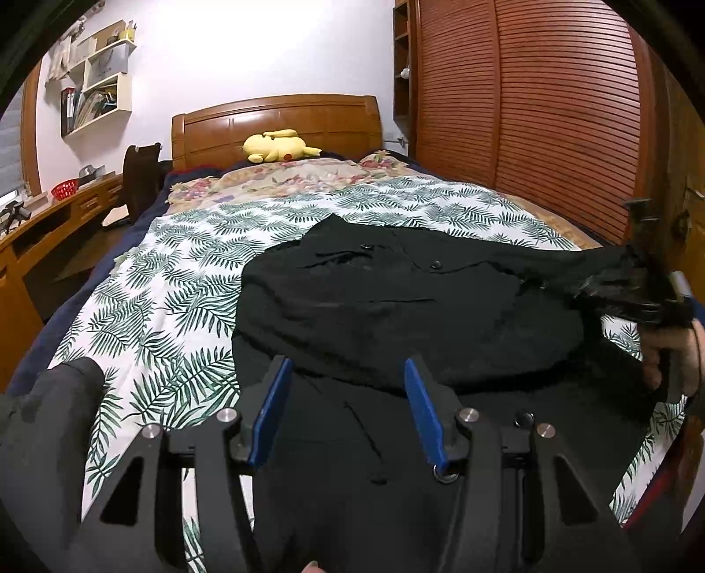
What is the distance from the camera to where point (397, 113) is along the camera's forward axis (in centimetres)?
173.1

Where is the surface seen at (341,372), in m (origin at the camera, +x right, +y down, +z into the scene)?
(-0.009, 0.081, 0.268)

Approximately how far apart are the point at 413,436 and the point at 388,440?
22 mm

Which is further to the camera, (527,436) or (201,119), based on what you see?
(201,119)

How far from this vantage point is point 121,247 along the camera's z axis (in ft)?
2.06

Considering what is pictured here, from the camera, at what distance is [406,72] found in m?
1.33

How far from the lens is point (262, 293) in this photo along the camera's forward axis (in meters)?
0.36

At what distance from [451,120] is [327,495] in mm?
1567

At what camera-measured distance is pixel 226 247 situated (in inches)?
22.62

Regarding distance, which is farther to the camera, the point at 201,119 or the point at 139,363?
the point at 201,119

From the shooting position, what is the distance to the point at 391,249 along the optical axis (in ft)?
1.66

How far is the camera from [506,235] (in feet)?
1.97

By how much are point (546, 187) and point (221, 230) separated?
1.13m

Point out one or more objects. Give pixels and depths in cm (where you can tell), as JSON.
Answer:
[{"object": "dark grey cloth mass", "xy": [49, 419]}, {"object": "wooden desk", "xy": [44, 221]}, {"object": "black buttoned coat", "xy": [397, 300], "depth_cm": 38.1}, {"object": "yellow plush toy", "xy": [278, 146], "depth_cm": 138.2}, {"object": "leaf-print bedcover", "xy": [176, 282], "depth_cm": 43.5}, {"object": "slatted wardrobe", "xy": [551, 110]}]

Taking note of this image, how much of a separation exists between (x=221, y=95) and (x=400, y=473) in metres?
2.06

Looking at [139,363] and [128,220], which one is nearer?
[139,363]

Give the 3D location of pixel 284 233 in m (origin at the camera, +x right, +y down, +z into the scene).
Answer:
(-0.157, -0.143, 0.631)

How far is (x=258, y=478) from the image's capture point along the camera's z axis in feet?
0.50
